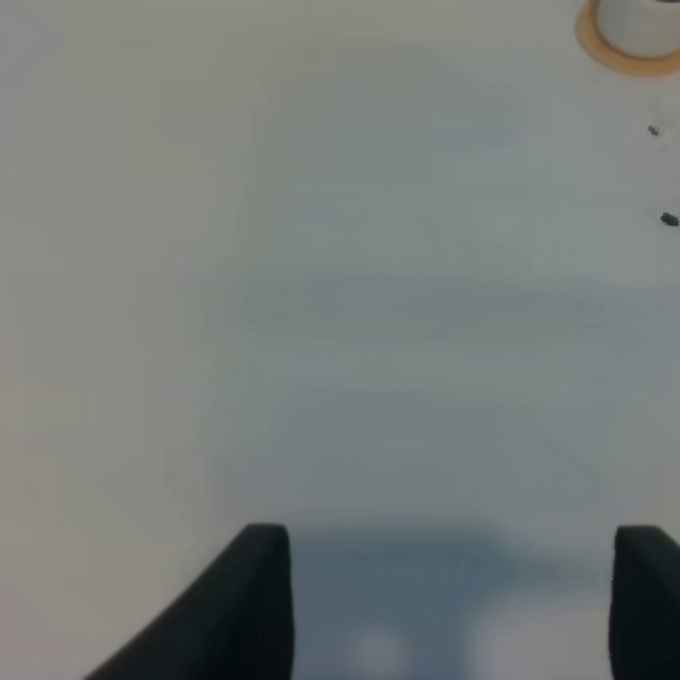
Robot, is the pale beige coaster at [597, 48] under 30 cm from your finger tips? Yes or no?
no
